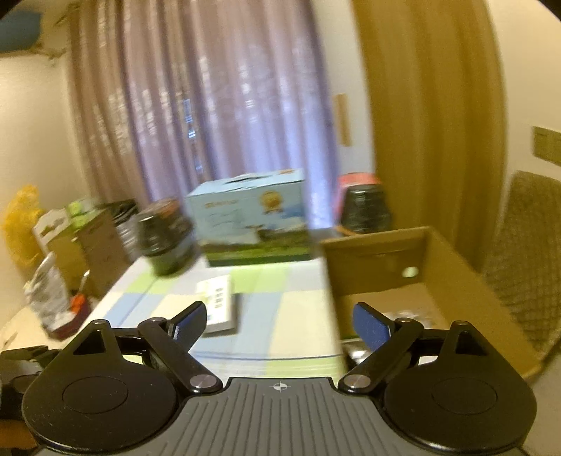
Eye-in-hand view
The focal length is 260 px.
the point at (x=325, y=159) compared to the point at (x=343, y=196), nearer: The point at (x=343, y=196).
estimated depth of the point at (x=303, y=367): 37.4 centimetres.
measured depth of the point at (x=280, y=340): 43.3 centimetres.
